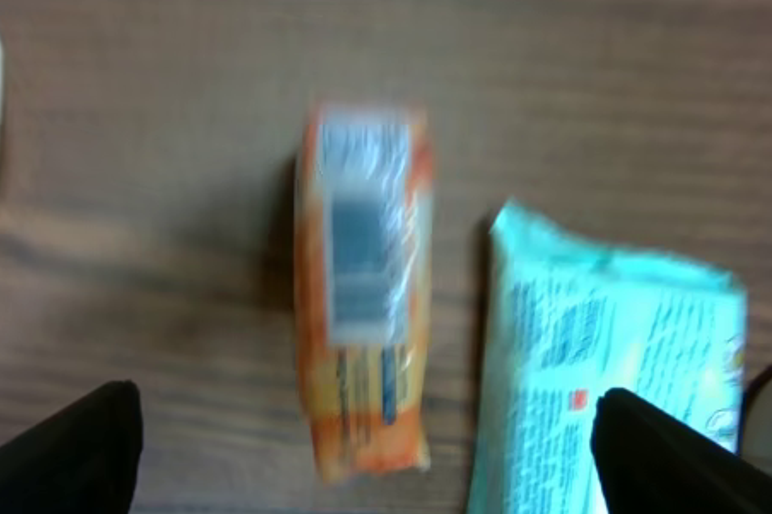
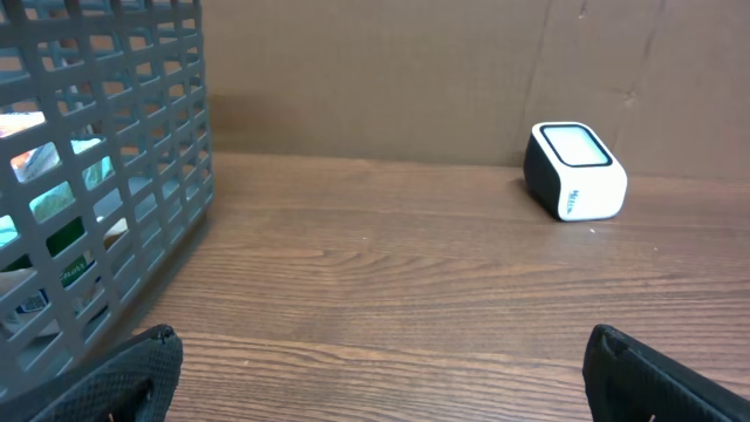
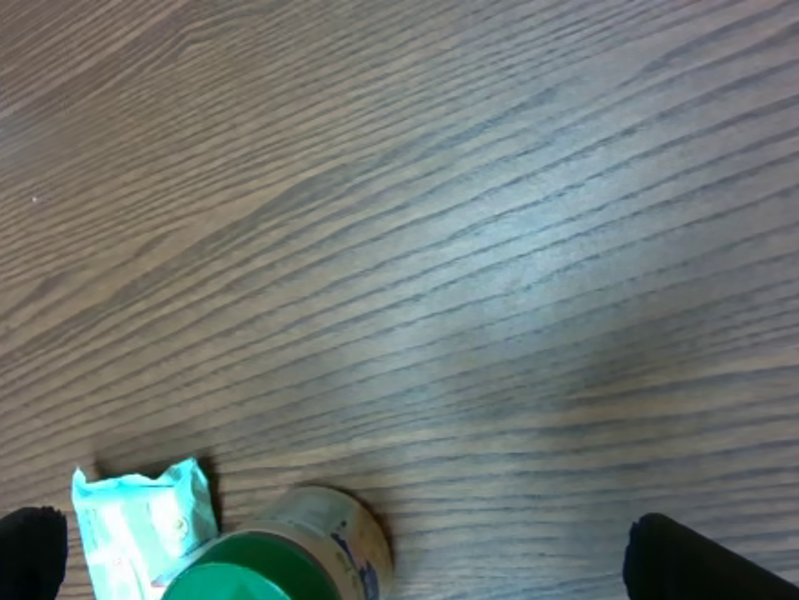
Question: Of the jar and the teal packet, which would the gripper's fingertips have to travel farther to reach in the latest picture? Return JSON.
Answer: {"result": "teal packet"}

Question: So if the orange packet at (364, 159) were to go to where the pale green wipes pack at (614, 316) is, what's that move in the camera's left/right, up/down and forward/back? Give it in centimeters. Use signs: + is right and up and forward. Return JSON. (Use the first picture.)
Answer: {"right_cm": 6.6, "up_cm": -3.8, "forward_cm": 3.6}

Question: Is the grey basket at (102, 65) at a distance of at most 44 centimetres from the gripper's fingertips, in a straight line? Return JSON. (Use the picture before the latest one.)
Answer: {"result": true}

